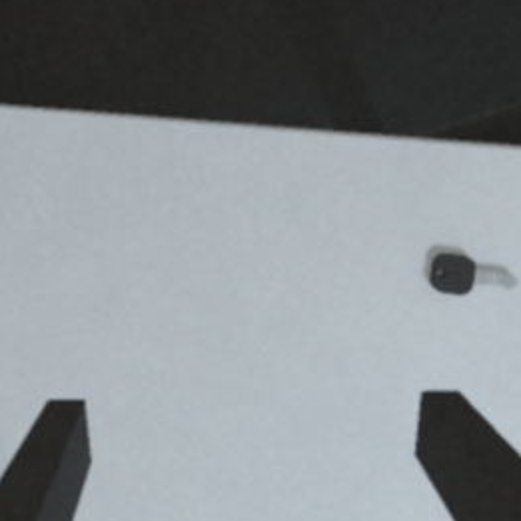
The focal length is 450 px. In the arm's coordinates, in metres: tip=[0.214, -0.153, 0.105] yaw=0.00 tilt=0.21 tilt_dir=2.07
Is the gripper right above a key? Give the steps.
Key: pixel (464, 276)
Spot straight below the gripper: (252, 308)
Error right in the image ≈ 0.102 m
Error up in the image ≈ 0.018 m
Image right, in the arm's axes = (cos(yaw), sin(yaw)) = (cos(0.00), sin(0.00)) = (1.000, 0.000)
Image up, in the arm's axes = (-sin(yaw), cos(yaw)) = (0.000, 1.000)
Move = error right * image right + error up * image up = 0.102 * (1.000, 0.000) + 0.018 * (0.000, 1.000) = (0.102, 0.018) m
New position = tip + move = (0.214, -0.153) + (0.102, 0.018) = (0.316, -0.135) m
Length of the move = sqrt(0.102^2 + 0.018^2) = 0.104 m
Lined up (within 0.02 m)? 0.104 >= 0.02, so no
